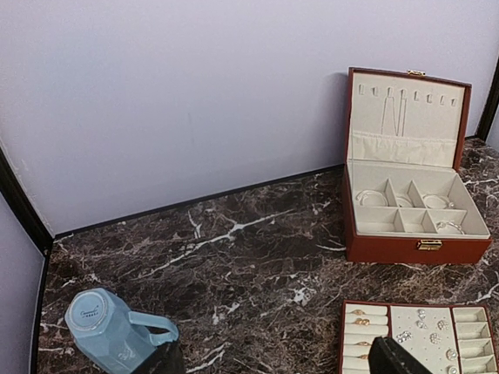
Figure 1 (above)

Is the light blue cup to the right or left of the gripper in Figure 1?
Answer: left
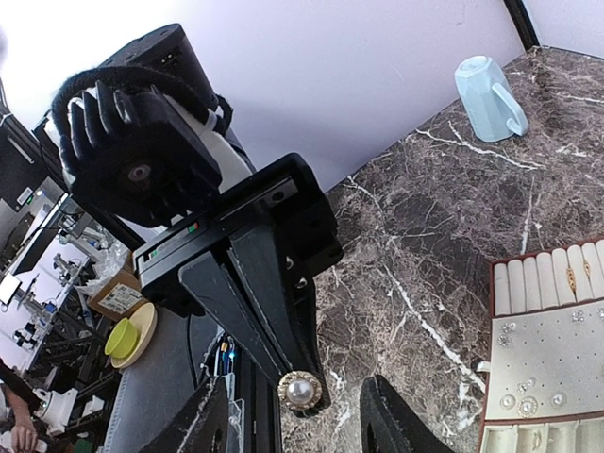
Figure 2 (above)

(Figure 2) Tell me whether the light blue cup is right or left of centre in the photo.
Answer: right
